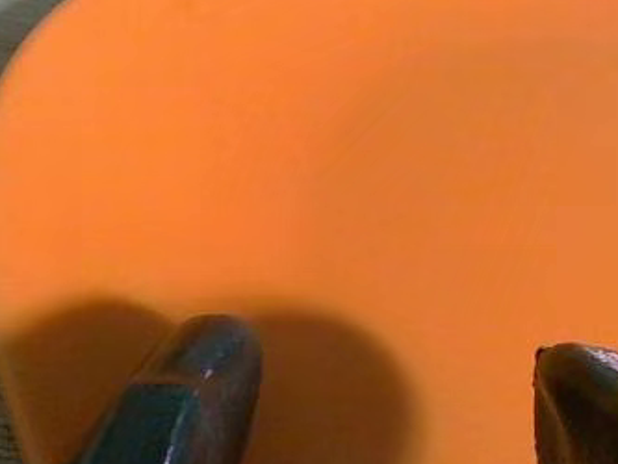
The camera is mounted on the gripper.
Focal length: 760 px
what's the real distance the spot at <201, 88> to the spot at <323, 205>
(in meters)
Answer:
0.031 meters
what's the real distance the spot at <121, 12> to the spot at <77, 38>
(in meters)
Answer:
0.012 meters
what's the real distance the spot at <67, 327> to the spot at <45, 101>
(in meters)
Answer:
0.043 meters
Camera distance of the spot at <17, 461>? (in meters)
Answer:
0.094 meters
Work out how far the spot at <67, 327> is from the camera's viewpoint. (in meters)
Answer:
0.102 meters
